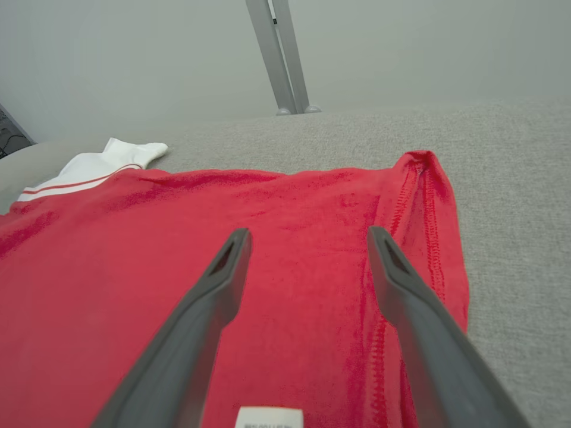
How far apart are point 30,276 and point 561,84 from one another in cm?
77.2

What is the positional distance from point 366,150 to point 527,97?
16.5 centimetres

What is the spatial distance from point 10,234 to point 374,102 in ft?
1.983

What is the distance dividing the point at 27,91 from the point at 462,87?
1.196m

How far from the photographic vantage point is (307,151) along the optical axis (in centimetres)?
26.5

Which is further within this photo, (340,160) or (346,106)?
(346,106)

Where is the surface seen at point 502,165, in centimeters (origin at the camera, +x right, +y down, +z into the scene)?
(15.2, -3.4, 19.5)

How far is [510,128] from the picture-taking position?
0.226m

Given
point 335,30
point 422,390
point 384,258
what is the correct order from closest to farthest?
point 422,390 < point 384,258 < point 335,30

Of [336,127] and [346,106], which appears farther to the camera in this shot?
[346,106]

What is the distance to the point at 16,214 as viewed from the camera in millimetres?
306

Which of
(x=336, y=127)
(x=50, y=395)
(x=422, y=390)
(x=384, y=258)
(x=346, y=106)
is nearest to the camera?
(x=422, y=390)

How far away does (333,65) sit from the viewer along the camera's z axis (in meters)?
0.575

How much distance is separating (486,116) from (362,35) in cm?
36.5

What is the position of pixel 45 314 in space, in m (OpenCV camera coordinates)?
(-0.161, 0.068, 0.198)

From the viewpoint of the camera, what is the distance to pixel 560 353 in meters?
0.112

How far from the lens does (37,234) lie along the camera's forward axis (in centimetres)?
27.0

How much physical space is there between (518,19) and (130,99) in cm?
87.2

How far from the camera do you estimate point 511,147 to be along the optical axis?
20.9cm

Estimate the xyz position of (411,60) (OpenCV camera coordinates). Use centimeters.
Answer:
(23.4, -28.3, 52.5)

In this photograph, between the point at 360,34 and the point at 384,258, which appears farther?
the point at 360,34

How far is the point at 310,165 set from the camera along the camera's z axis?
247 mm

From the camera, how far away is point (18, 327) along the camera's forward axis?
0.197 meters
